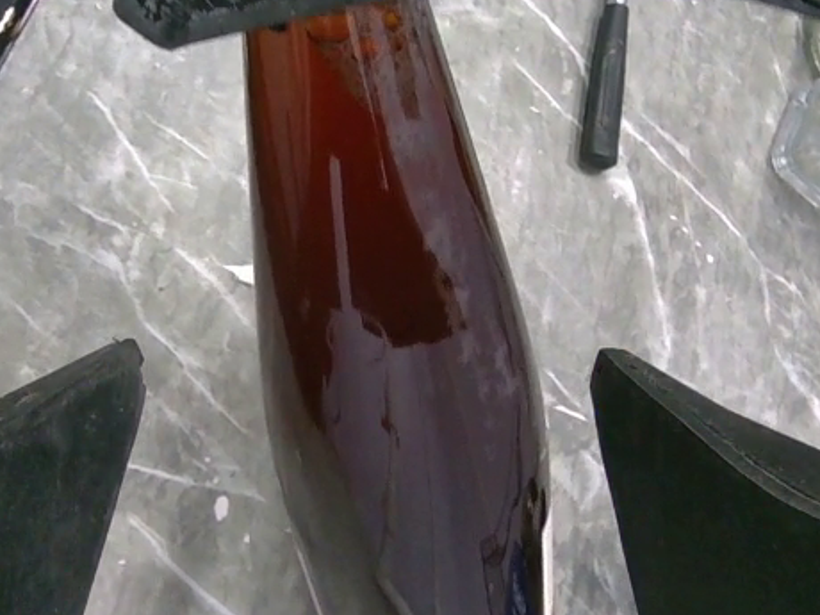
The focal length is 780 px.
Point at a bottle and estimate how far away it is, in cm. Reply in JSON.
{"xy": [401, 393], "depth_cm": 16.0}
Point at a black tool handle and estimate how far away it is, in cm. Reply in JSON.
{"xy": [606, 68], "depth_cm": 36.6}
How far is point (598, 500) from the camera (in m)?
0.347
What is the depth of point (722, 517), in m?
0.089
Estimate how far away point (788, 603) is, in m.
0.074
